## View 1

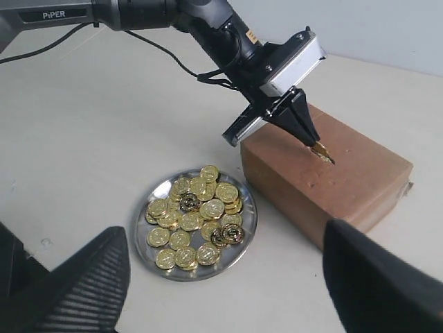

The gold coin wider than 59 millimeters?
No.
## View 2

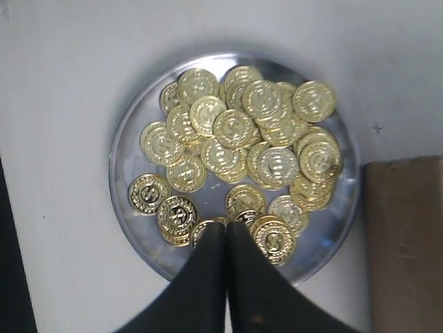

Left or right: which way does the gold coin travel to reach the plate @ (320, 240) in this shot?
right
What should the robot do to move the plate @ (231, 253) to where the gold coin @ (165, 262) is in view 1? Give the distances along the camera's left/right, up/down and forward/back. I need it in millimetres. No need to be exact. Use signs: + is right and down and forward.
[-101, +14, +5]
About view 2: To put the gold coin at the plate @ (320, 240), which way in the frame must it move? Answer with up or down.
down
